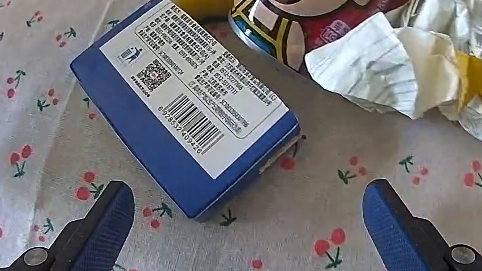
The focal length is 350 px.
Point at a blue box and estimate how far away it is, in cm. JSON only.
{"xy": [205, 128], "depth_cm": 12.8}
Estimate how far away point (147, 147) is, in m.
0.125
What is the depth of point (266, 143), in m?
0.126
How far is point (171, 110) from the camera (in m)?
0.131
